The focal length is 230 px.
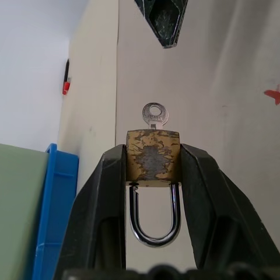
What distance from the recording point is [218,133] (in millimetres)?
174

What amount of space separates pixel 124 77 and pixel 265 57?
234 millimetres

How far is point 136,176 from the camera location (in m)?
0.090

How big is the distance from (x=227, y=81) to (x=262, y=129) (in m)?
0.051

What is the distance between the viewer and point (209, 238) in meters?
0.064

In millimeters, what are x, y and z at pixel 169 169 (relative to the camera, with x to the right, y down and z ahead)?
(11, 12, 91)

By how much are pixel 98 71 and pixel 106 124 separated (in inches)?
5.94

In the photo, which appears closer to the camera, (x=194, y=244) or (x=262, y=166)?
(x=194, y=244)

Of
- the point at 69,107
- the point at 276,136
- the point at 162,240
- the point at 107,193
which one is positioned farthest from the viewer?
the point at 69,107

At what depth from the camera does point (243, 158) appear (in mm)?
152

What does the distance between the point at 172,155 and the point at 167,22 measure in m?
0.075

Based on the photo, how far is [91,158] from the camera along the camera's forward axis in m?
0.409

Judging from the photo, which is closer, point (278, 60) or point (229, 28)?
point (278, 60)

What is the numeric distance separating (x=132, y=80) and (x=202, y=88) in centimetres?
14.8

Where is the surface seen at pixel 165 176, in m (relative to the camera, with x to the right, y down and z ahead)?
(0.010, 0.014, 0.090)

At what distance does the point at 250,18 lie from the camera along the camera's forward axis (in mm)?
168

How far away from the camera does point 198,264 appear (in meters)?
0.070

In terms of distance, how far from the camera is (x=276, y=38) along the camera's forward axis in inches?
5.80

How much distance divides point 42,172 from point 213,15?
369 millimetres

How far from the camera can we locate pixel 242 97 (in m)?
0.161

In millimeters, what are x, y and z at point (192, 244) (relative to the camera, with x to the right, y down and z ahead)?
(17, 35, 76)

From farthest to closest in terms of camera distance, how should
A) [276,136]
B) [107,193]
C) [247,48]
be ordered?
[247,48], [276,136], [107,193]
